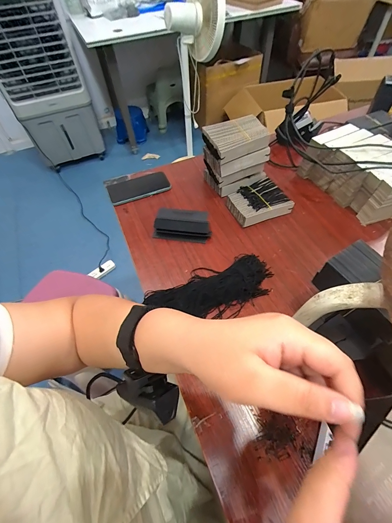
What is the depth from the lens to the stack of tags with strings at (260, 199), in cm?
62.3
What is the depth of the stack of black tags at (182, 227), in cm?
60.3
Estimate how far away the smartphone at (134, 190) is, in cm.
67.4
